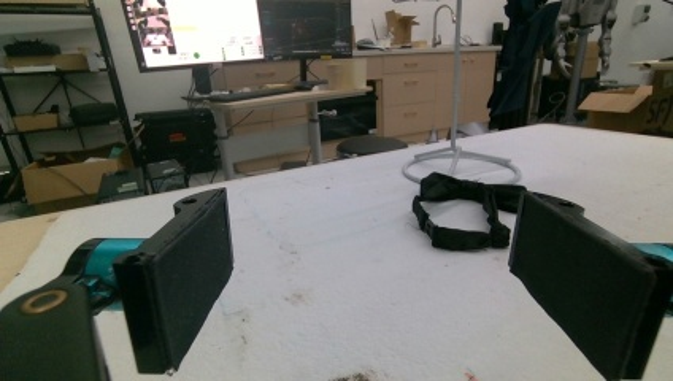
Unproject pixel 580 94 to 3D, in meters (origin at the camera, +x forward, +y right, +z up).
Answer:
(3.208, 2.283, 0.902)

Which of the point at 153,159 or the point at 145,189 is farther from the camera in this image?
the point at 153,159

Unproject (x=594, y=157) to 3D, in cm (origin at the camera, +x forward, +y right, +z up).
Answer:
(44.8, 33.8, 4.3)

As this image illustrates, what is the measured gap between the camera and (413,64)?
2.92 metres

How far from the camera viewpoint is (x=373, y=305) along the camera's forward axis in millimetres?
203

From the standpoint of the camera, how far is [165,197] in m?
0.40

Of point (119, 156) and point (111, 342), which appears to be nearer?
point (111, 342)

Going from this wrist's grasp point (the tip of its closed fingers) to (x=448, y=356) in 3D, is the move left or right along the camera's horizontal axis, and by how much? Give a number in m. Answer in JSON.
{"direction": "right", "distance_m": 0.044}

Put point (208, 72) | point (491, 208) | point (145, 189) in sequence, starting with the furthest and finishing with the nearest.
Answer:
point (208, 72), point (145, 189), point (491, 208)

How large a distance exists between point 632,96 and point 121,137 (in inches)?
130.95

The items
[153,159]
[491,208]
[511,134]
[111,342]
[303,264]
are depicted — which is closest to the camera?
[111,342]

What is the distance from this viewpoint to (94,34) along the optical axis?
247.9 centimetres

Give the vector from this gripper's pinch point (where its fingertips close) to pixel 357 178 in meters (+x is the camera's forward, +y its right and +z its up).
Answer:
(0.307, 0.016, 0.022)

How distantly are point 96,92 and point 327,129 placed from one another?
182.1 cm

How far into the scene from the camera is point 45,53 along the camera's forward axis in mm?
2323

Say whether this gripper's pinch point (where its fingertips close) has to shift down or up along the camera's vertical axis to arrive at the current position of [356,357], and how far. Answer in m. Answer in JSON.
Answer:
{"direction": "down", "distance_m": 0.074}

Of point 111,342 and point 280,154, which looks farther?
point 280,154

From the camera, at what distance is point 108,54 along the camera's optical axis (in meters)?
2.29

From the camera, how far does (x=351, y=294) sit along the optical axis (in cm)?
21.3

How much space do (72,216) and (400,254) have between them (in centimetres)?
34.2

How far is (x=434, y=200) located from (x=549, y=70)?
382.9cm

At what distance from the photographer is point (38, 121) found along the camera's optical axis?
233.0 cm

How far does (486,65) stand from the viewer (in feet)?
10.56

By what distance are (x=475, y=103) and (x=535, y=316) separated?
11.333ft

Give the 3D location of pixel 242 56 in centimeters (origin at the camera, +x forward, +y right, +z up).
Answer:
(171.3, -47.3, 66.9)

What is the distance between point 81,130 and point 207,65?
161.3cm

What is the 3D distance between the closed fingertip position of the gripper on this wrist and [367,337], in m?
0.10
